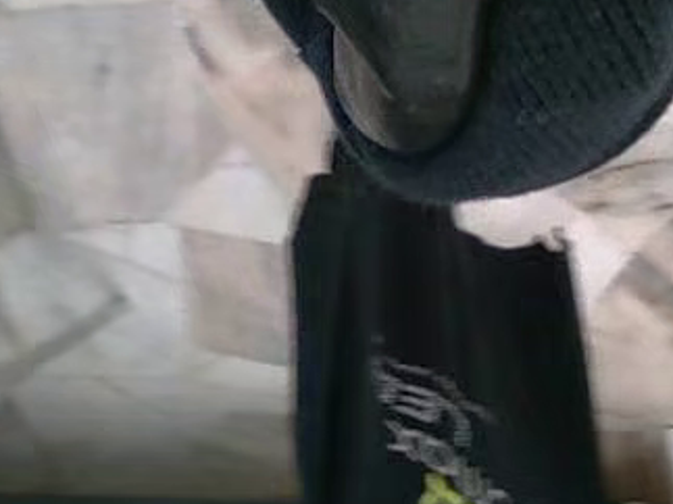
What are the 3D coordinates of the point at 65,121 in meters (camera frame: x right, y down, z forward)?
(-0.327, -0.161, 1.056)

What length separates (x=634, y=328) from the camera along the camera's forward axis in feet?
4.073

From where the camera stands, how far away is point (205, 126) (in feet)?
3.424

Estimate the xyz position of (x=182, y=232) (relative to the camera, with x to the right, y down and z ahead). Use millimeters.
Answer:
(-207, -29, 1170)

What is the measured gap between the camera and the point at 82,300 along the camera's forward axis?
1278 mm

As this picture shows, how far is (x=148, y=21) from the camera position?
37.45 inches

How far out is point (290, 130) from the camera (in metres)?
1.039

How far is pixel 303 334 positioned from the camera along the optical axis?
0.490 metres

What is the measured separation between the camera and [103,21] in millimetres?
956

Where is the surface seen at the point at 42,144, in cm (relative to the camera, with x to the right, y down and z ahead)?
(-36.1, -13.5, 108.2)

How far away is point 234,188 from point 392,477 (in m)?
0.673

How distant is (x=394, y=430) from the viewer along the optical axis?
0.522m

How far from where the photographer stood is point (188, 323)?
1302mm
